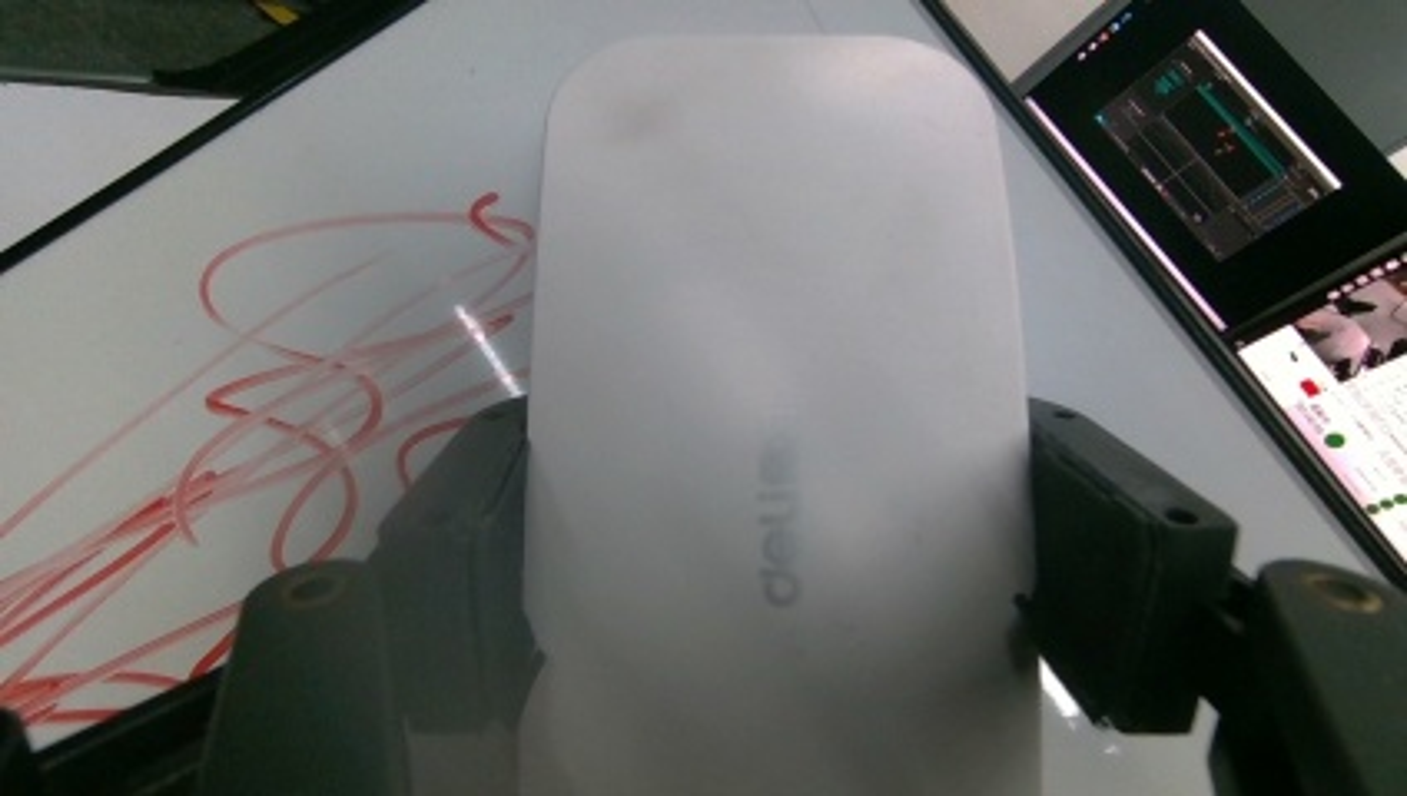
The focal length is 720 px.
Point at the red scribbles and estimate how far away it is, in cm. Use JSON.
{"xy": [280, 412], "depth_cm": 11.8}
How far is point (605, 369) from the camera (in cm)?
8.8
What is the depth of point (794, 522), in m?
0.084
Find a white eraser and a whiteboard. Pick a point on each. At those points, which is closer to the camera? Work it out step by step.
White eraser: pixel (781, 412), depth: about 8.6 cm
Whiteboard: pixel (217, 200), depth: about 12.2 cm
Comparison: 8.6 < 12.2
Closer to the camera: white eraser
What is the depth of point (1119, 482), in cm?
7.3
